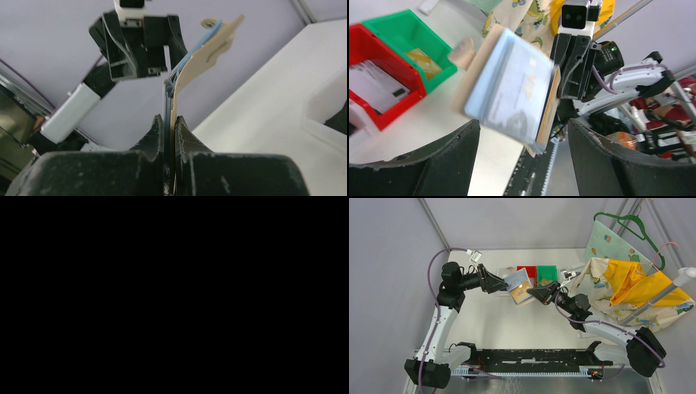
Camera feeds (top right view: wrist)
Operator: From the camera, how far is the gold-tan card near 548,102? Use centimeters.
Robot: Its depth is about 20.0 centimeters.
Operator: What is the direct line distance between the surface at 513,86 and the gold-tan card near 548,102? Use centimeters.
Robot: roughly 4.7 centimeters
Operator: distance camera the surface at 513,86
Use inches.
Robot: 7.0 inches, roughly.
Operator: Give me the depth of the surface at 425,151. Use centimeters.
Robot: I'd say 8.1 centimeters.
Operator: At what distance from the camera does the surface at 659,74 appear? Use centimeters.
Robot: Approximately 43.9 centimeters.
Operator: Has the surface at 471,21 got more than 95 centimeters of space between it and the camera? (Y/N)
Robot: N
